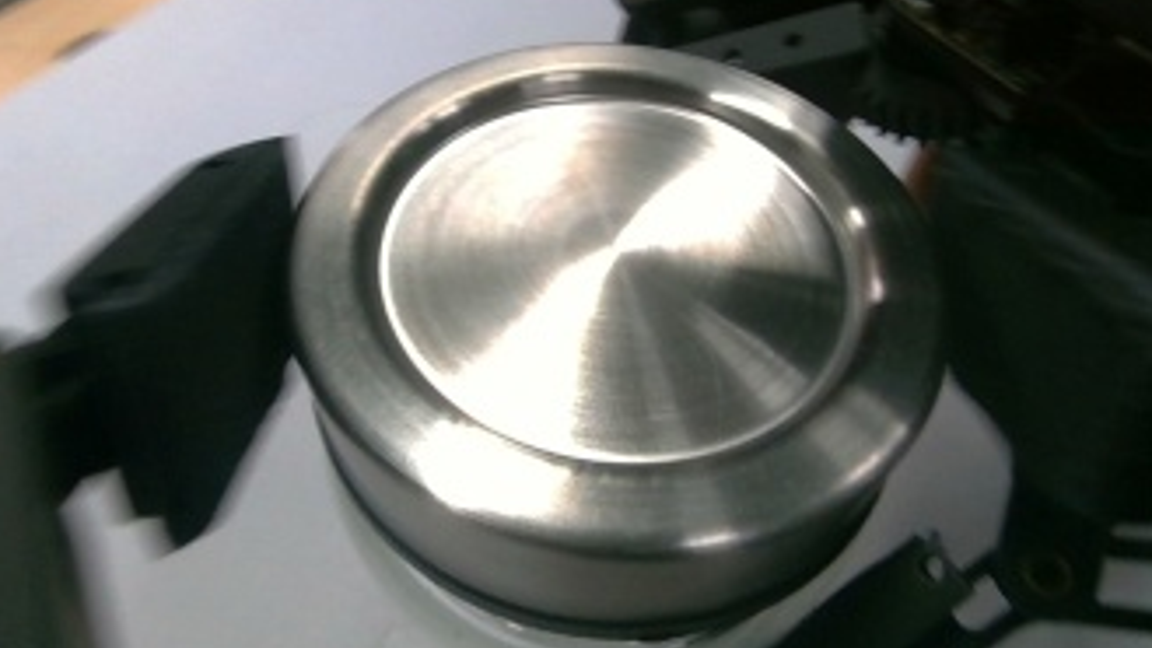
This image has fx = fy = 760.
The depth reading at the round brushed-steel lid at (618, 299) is 80 mm.
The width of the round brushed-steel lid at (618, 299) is 65 mm.
